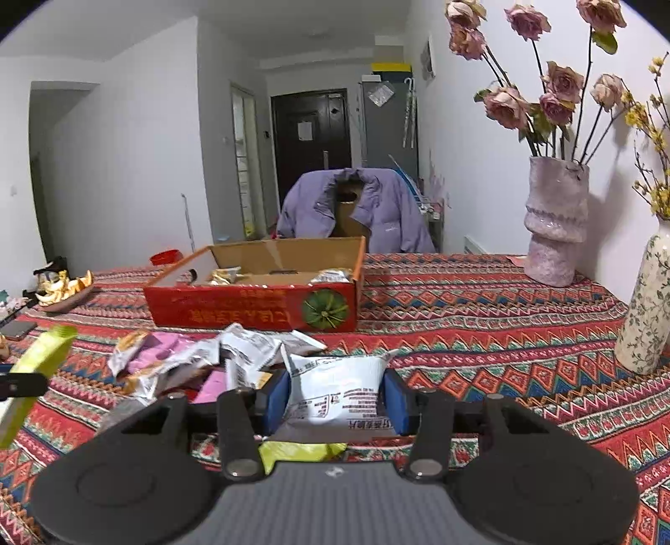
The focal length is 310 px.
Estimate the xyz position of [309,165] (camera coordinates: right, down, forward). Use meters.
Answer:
(-0.423, -2.108, 4.466)

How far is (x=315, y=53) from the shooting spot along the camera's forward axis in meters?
3.384

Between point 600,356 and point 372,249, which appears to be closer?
point 600,356

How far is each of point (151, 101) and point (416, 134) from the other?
263.3 cm

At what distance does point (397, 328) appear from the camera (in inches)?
15.74

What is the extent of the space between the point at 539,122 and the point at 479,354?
15.77 inches

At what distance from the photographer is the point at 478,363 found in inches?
12.55

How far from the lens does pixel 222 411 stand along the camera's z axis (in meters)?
0.081

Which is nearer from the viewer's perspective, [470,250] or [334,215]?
[334,215]

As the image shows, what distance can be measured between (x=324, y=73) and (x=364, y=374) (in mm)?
4967

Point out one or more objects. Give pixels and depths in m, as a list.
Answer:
- white crinkled snack packet [335,392]: 0.125 m

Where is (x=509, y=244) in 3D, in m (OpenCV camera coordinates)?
(0.598, -0.201, 0.951)

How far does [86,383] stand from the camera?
30.4 cm

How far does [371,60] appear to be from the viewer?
11.484ft

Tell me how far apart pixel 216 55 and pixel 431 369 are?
3.592m

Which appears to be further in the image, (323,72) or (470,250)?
(323,72)

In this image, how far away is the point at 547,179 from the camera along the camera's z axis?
0.417m

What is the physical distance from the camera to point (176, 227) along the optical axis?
2.753 metres
